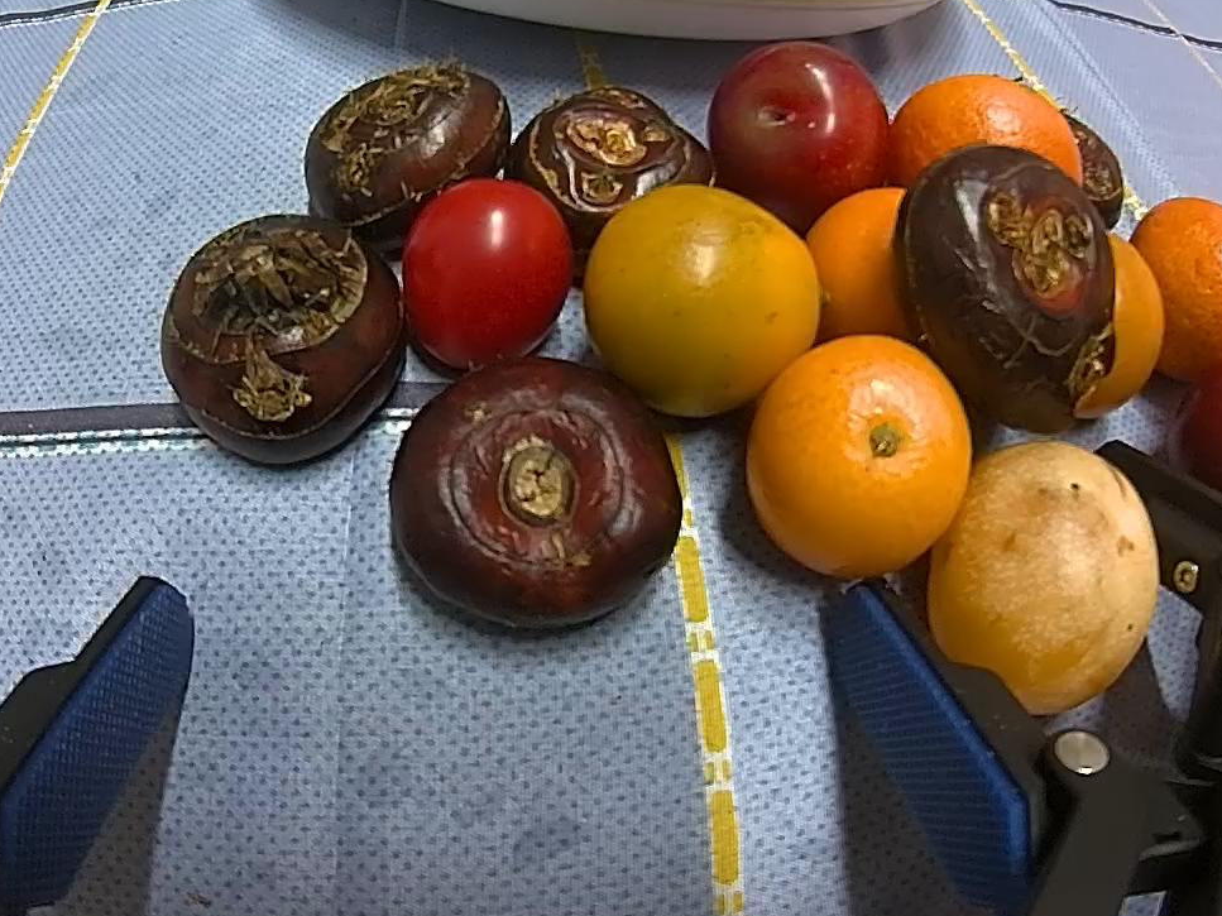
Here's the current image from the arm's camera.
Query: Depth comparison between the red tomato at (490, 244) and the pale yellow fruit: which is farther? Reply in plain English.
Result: It's the red tomato.
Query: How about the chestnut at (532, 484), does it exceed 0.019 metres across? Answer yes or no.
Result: Yes
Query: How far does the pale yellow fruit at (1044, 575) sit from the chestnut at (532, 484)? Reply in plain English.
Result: About 0.074 metres apart.
